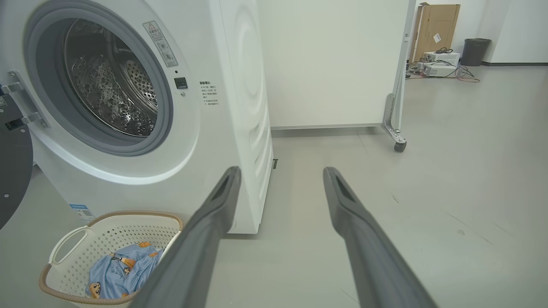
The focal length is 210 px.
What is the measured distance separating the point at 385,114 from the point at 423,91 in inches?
42.52

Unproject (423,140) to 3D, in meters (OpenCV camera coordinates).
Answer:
(0.776, -0.140, 1.069)

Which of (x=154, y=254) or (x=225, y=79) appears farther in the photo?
(x=154, y=254)

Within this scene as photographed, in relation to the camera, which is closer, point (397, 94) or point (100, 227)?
point (100, 227)

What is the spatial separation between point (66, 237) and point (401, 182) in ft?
3.468

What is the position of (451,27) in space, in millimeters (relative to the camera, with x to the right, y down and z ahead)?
(2124, -1653, 2393)

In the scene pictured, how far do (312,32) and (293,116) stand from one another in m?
0.380

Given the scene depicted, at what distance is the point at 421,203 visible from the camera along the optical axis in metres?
0.716

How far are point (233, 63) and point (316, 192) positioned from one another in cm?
54.8

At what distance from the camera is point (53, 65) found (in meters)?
0.458

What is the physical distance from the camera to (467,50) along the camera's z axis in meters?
2.315

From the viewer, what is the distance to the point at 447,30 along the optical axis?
2408mm

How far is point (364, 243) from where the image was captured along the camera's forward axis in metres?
0.071

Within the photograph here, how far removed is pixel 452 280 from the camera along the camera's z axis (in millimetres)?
496

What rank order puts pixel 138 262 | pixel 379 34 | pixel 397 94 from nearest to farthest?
pixel 138 262, pixel 379 34, pixel 397 94

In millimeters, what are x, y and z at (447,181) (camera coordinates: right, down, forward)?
(672, 54, 793)

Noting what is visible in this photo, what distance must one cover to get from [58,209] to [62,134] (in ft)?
1.807

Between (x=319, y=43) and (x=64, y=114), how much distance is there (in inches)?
36.45

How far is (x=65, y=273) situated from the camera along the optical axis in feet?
1.570

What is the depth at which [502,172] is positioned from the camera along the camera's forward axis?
31.83 inches

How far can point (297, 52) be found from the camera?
949mm

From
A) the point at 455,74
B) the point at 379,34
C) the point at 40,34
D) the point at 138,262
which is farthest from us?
the point at 455,74
